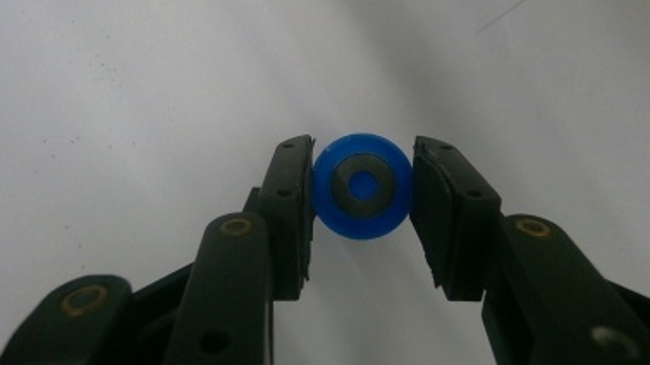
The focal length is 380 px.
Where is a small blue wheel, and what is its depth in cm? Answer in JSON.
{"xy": [361, 169], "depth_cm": 8.7}
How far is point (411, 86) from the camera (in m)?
0.148
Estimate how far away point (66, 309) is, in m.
0.053
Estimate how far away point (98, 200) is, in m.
0.133
